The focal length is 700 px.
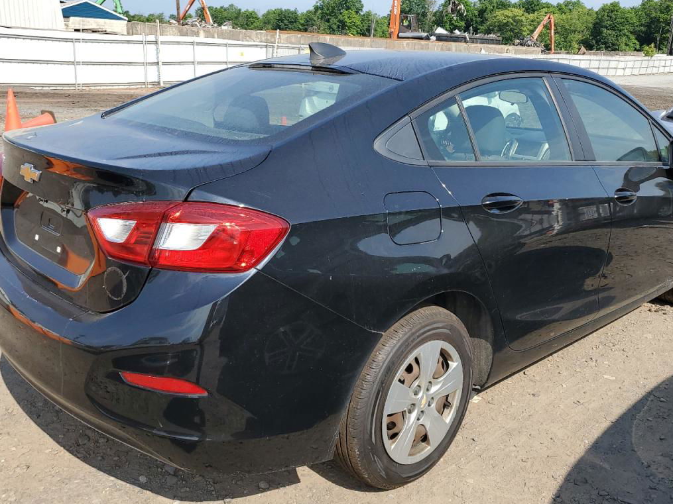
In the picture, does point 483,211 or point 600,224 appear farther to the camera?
point 600,224

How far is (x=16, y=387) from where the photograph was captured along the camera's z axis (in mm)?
3399

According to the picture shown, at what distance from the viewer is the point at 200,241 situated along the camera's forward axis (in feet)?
6.84

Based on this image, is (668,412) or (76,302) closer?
(76,302)

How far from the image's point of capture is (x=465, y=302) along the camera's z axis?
2798 mm

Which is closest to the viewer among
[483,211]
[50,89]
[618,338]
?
[483,211]

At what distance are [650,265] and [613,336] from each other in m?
0.60

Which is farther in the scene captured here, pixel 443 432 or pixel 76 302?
pixel 443 432

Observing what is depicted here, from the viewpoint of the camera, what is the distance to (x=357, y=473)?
8.46 ft

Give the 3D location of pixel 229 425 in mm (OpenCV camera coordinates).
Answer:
(-330, 534, 2171)

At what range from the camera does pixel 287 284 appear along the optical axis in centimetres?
215

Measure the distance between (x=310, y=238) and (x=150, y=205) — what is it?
494 mm

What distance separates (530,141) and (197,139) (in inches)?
60.5

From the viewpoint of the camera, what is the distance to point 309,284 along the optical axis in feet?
7.20

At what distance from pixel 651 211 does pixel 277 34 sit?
2918 centimetres

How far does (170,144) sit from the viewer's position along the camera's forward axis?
2.49 m

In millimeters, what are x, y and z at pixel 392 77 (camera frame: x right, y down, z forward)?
(224, -701, 2811)

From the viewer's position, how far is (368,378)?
2421 millimetres

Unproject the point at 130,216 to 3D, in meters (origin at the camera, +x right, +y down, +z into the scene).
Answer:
(-0.62, -0.11, 2.14)

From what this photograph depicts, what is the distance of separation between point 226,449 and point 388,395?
2.04 ft

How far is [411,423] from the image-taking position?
8.76 feet

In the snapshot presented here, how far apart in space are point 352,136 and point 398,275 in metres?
0.52

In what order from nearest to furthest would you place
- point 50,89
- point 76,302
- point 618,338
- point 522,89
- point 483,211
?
point 76,302, point 483,211, point 522,89, point 618,338, point 50,89
